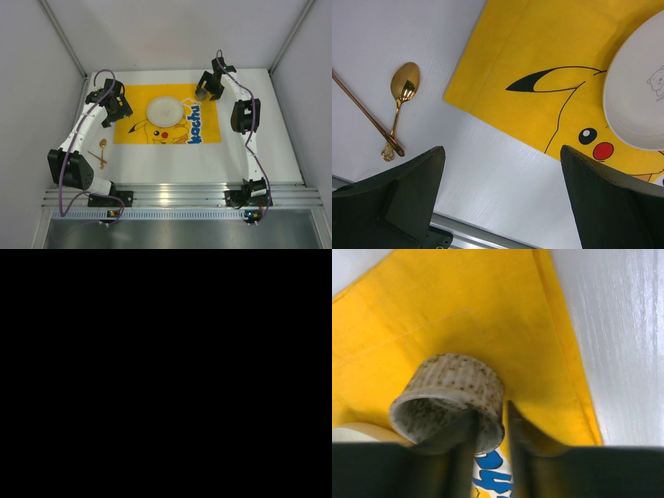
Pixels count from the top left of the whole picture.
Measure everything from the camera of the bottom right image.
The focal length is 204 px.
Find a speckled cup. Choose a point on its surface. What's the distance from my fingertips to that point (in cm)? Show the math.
Where the fingertips would meet: pixel (492, 403), depth ≈ 14.9 cm
Speckled cup: pixel (457, 379), depth ≈ 11.3 cm
Forward = object depth − fingertip depth = 11.3 − 14.9 = -3.6 cm
Right of the fingertips ≈ -1.9 cm
Down from the fingertips ≈ -1.8 cm
Straight-line distance = √(forward² + right² + down²) = √((-3.6)² + (-1.9)² + (-1.8)²) = 4.5 cm
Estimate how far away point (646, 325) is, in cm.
9.2
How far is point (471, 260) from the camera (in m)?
0.10
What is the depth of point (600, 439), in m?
0.14
